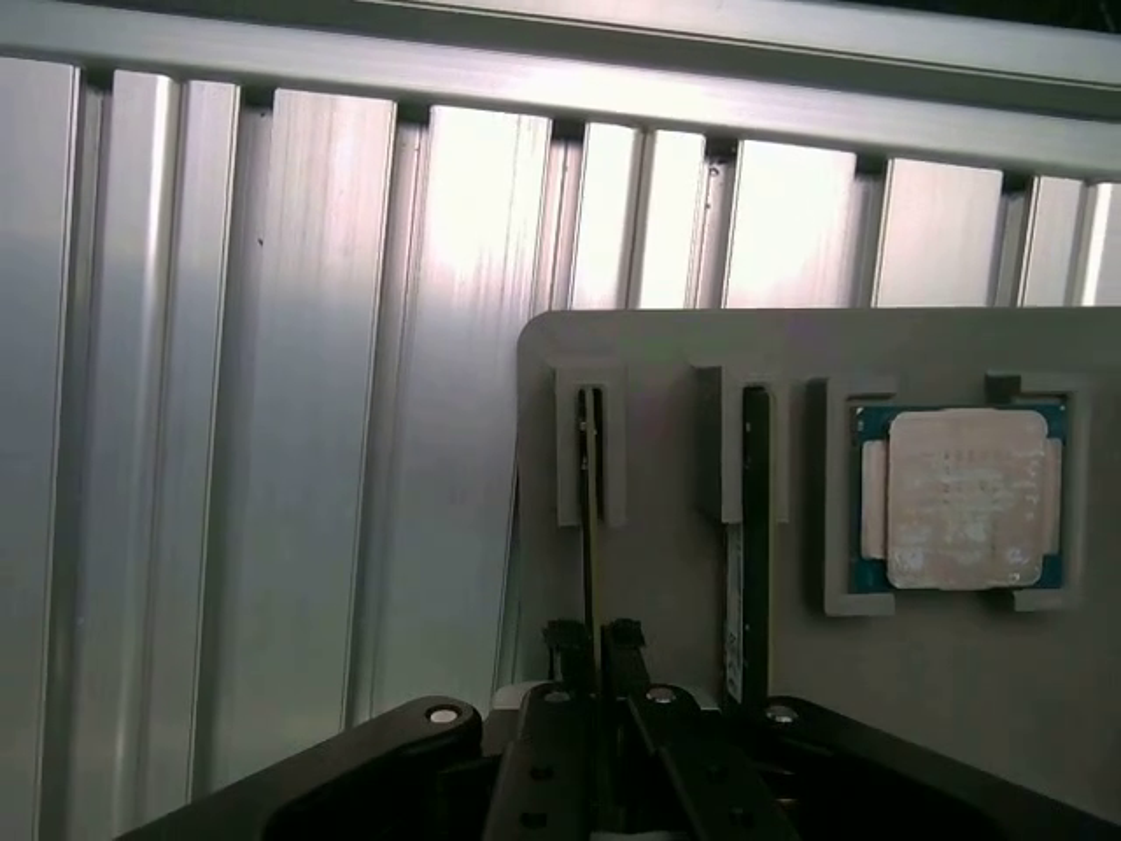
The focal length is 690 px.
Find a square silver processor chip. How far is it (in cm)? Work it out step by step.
Position in the image: (971, 472)
Opposite edges: (967, 590), (972, 409)
Apparent span = √((972 - 967)² + (590 - 409)²) = 181 px
Actual span ≈ 4.3 cm
Distance from the camera = focal length · actual span / apparent span = 690 · 4.3 / 181 = 16.4 cm
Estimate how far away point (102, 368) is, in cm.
17.7
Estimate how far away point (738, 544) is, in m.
0.164
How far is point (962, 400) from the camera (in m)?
0.176
